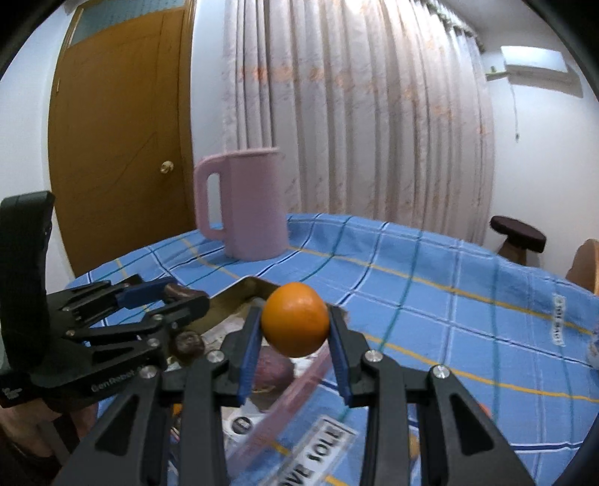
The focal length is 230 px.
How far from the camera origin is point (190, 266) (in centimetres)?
42.2

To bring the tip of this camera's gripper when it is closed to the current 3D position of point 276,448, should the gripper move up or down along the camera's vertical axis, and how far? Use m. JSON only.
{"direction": "down", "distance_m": 0.118}

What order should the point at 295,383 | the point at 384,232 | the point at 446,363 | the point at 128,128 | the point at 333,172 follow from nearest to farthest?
1. the point at 295,383
2. the point at 446,363
3. the point at 384,232
4. the point at 128,128
5. the point at 333,172

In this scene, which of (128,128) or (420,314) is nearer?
(420,314)

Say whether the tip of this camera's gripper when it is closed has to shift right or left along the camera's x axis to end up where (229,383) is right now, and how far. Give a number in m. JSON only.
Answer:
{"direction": "left", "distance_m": 0.023}

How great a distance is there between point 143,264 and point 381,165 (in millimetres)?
1275

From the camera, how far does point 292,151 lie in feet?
3.257

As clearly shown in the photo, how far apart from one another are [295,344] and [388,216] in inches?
56.49

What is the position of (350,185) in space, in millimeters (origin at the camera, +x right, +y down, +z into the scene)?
(334, -404, 1237)

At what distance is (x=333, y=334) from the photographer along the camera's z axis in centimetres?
9.6

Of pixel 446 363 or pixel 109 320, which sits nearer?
pixel 446 363

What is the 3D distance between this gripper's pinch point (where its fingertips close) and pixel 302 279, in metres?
0.239

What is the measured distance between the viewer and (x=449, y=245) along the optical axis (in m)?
0.336

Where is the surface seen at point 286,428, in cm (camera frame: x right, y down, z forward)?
(-0.5, 14.6, 15.3)

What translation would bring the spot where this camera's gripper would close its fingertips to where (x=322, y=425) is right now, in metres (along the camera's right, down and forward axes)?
(0.024, 0.107, 0.025)

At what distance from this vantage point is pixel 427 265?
13.48 inches

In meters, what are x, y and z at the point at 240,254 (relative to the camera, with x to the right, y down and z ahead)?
(-0.102, -0.003, 0.449)

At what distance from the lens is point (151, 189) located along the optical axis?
0.901 metres

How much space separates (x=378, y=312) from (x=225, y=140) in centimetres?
88.9

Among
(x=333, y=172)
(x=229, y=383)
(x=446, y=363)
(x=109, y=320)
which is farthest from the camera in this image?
(x=333, y=172)

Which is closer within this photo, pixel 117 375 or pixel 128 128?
pixel 117 375

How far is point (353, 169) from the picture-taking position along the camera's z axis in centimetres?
119.3

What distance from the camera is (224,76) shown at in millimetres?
728

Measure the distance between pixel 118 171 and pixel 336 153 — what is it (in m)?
1.084

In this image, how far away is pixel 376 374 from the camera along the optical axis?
6.8 centimetres

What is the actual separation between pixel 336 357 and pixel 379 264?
33.0 cm

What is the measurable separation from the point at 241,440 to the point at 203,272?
1.103ft
